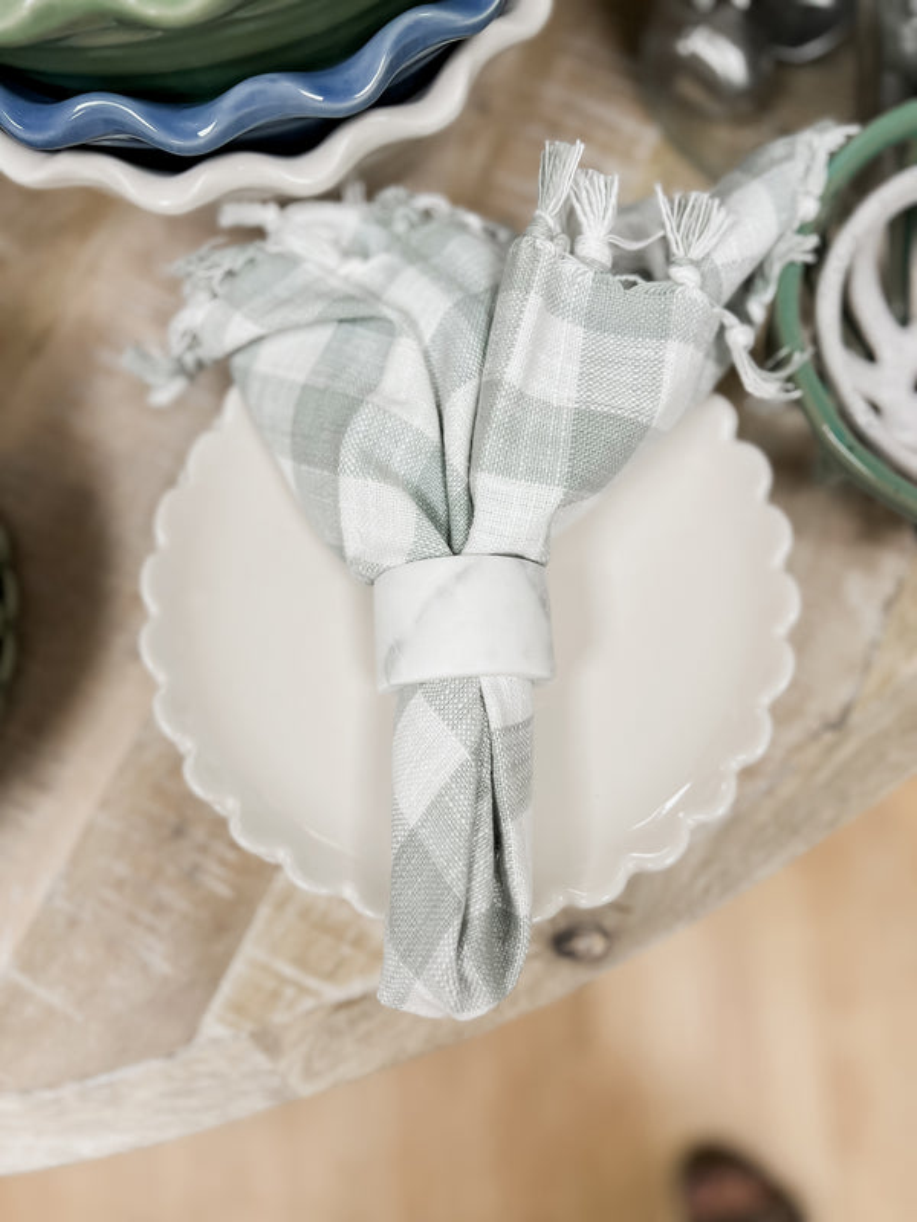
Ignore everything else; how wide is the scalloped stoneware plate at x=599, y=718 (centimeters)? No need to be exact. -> 22 cm
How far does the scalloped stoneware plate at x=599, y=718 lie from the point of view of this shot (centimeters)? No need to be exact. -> 55 cm
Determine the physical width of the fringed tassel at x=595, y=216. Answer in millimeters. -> 13 mm
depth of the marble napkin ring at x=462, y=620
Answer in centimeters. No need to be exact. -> 50 cm
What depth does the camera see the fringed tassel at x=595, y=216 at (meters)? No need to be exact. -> 0.52 m
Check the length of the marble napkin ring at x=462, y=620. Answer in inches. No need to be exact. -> 2 in
